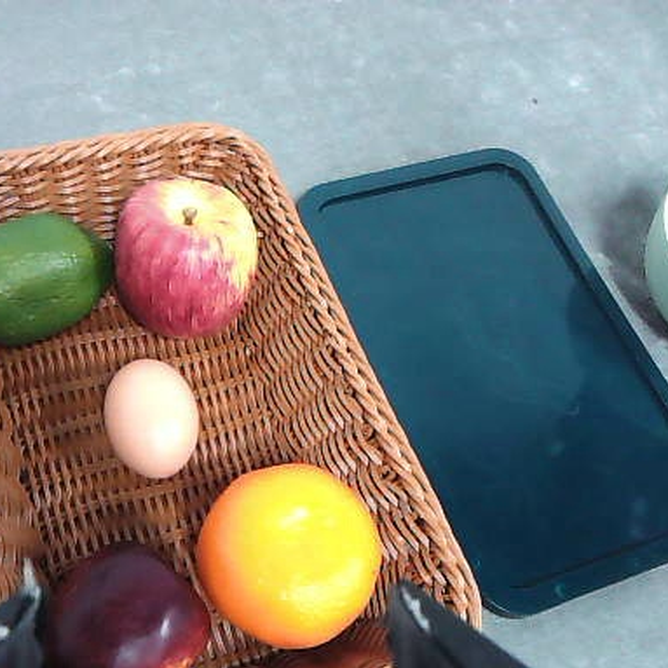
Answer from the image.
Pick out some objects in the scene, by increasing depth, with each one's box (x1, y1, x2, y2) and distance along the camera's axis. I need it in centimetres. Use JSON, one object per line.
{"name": "orange fruit", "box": [197, 464, 380, 649], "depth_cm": 31.6}
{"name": "brown egg", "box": [103, 359, 199, 478], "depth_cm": 35.8}
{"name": "red apple", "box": [115, 178, 258, 337], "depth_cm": 36.2}

